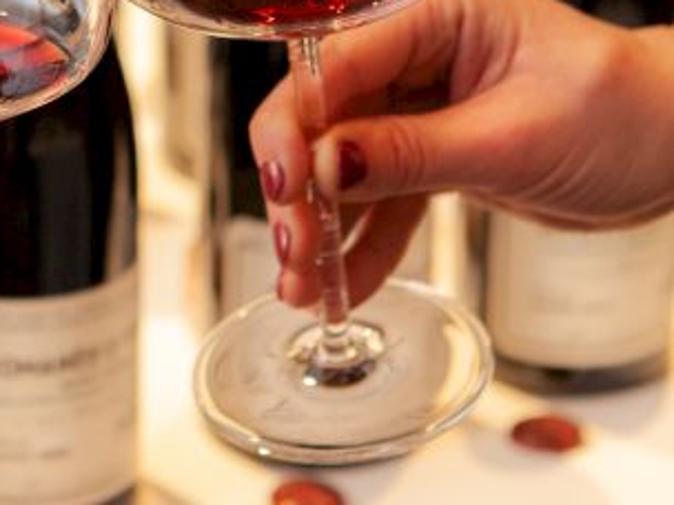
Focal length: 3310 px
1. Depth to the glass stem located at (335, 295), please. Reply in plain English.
The distance between the lens and the glass stem located at (335, 295) is 0.981 meters.
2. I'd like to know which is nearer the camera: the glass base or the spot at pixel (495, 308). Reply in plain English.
For the glass base versus the spot at pixel (495, 308), closer to the camera is the glass base.
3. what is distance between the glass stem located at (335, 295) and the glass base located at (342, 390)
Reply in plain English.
The estimated distance from the glass base located at (342, 390) to the glass stem located at (335, 295) is 0.028 meters.
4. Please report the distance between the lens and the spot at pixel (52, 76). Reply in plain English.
Measured from the camera, the spot at pixel (52, 76) is 0.816 meters away.
